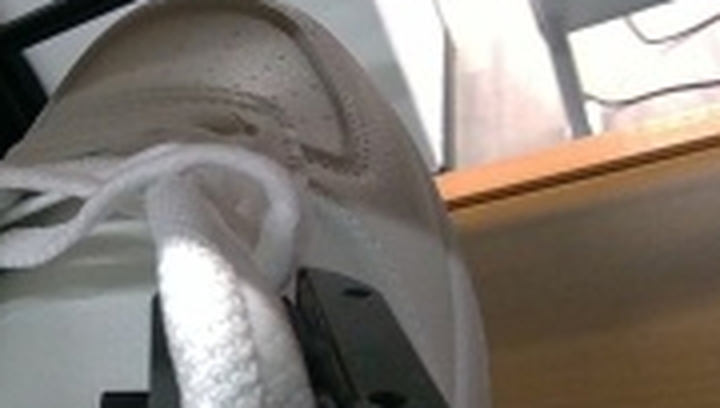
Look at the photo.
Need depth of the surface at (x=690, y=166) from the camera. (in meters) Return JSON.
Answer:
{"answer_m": 0.293}
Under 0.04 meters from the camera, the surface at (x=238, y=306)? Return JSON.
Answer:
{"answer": false}
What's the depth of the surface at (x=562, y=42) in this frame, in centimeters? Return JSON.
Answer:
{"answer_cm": 175.8}
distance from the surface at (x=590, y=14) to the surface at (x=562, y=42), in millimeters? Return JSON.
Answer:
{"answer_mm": 65}
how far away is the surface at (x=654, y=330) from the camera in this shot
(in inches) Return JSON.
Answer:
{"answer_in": 9.4}
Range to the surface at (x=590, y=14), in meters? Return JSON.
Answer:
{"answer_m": 1.734}
